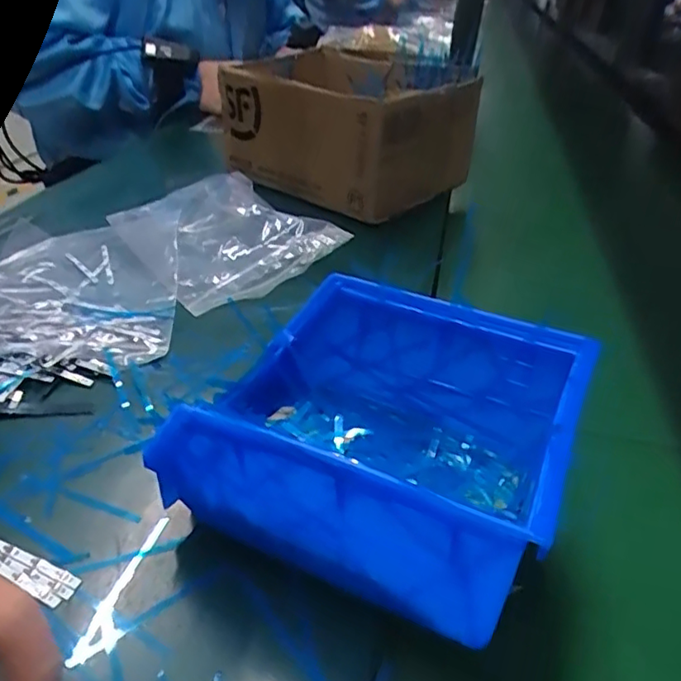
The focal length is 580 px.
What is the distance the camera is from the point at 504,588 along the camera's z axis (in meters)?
0.17

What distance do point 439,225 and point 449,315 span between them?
281 millimetres

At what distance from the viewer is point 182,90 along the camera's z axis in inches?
30.85

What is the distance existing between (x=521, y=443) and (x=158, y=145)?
725 millimetres

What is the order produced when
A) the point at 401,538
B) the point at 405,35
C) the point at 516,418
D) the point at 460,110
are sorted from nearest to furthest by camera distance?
the point at 401,538 → the point at 516,418 → the point at 460,110 → the point at 405,35

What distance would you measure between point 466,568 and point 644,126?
3.660 feet

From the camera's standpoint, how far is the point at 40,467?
10.18 inches

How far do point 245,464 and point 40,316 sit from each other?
0.717 feet

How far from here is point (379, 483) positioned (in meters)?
0.17

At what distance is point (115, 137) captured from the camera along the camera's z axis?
832 millimetres

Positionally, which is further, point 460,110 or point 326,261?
point 460,110

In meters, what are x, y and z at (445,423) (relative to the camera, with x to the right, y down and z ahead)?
(0.047, 0.037, 0.263)

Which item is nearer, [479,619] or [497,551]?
[497,551]

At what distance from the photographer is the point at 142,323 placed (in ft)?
1.15

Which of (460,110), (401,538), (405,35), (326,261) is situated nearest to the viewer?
(401,538)

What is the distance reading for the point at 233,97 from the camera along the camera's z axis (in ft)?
1.79

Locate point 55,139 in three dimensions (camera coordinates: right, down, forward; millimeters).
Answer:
(-413, -292, 848)

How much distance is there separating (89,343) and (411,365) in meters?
0.18

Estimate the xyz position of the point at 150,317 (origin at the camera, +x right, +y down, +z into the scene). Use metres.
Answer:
(-0.116, -0.014, 0.356)

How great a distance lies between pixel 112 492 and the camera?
0.814 feet

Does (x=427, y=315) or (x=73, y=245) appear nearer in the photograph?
(x=427, y=315)

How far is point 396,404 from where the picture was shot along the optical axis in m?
0.27

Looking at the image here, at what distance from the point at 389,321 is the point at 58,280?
10.28 inches
